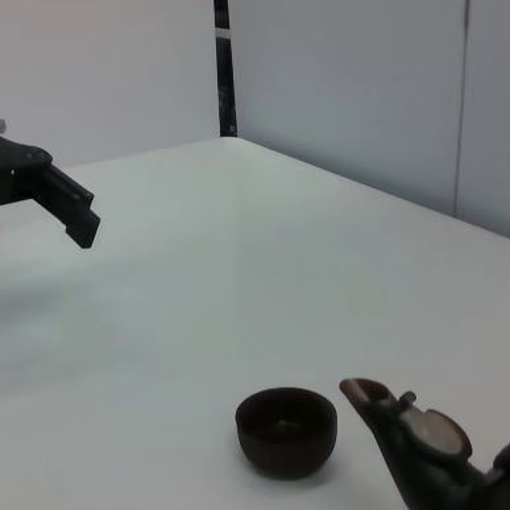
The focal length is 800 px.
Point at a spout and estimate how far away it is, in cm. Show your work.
Pixel: (425, 448)
Edges: (388, 465), (457, 426)
Size in the image = sqrt((457 - 388)^2 + (465 - 426)^2) = 79 px
True size: about 3.0 cm
Depth = focal length * true size / size in the image = 800 * 3.0 / 79 = 30.4 cm
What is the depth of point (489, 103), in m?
0.660
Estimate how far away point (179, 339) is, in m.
0.543
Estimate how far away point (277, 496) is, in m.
0.393
